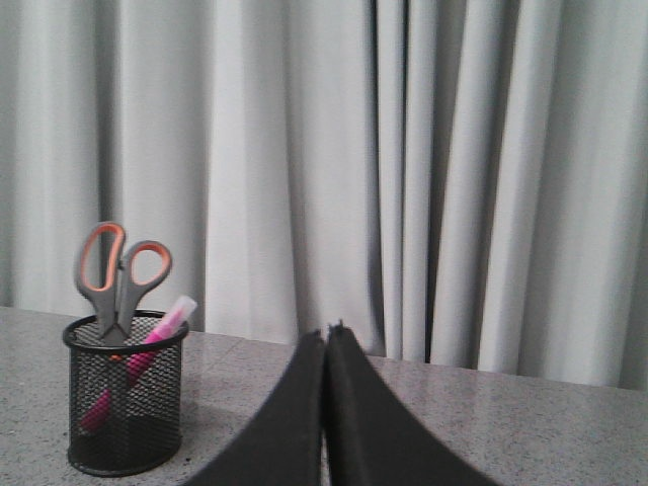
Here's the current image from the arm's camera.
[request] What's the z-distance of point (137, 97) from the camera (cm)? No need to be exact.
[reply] roughly 65 cm
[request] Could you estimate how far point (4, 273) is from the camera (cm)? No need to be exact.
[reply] roughly 74 cm
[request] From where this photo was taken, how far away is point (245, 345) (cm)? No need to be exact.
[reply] roughly 62 cm
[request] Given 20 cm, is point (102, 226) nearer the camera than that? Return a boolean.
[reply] false
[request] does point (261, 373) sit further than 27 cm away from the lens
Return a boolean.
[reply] true
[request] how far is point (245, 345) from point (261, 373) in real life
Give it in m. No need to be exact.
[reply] roughly 0.08 m
